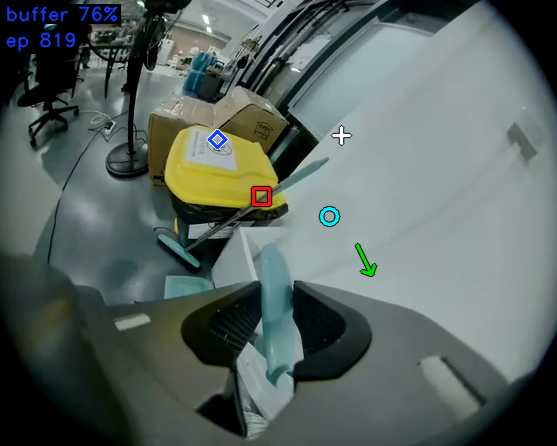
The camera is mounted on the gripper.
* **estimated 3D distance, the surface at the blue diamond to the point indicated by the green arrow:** 0.62m.
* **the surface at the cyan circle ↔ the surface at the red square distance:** 0.20m.
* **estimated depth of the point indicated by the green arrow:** 0.27m.
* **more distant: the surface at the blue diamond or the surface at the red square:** The surface at the blue diamond.
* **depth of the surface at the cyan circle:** 0.36m.
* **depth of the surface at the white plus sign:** 0.32m.
